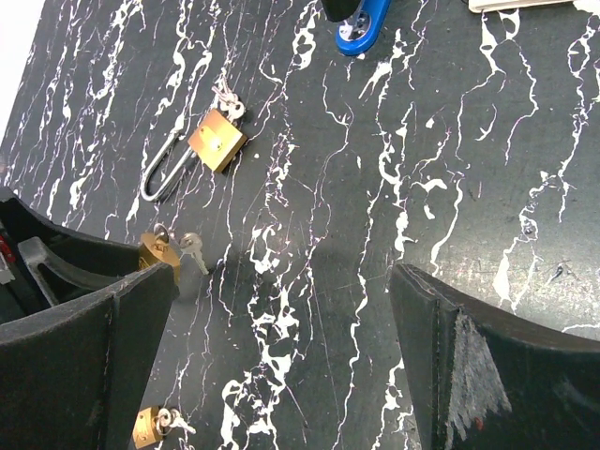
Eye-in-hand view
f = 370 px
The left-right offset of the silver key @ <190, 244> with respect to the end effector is 9.1 centimeters left.
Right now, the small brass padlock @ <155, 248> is 18.4 centimeters from the gripper tips.
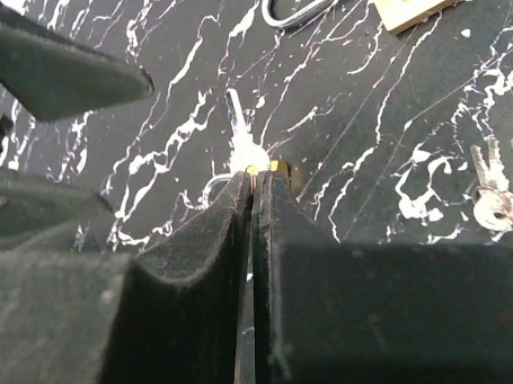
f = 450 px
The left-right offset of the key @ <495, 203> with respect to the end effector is 11.8 centimeters right.
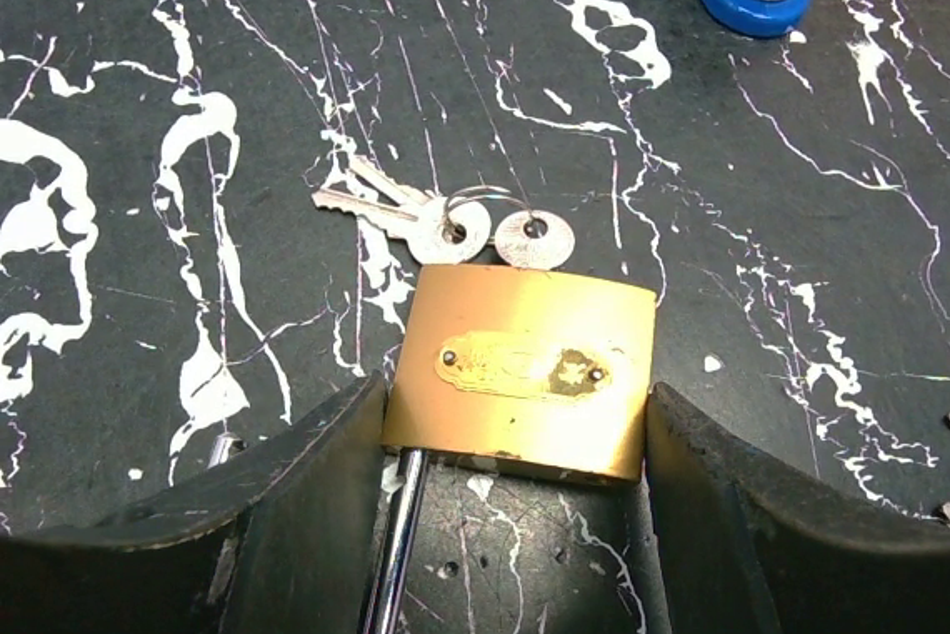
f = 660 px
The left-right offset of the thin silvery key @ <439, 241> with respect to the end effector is 1.9 centimeters left.
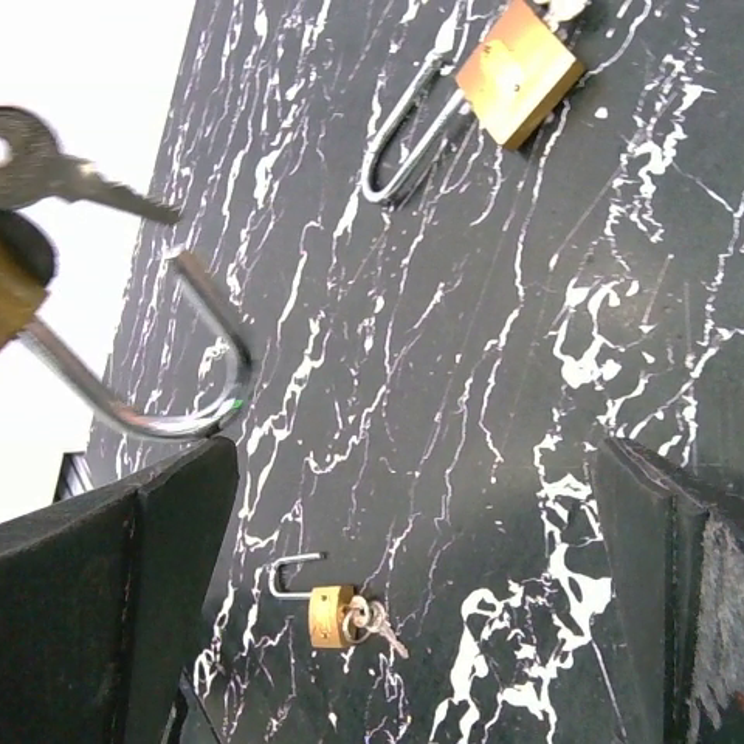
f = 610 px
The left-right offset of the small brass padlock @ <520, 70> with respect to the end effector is 4.2 centimeters right.
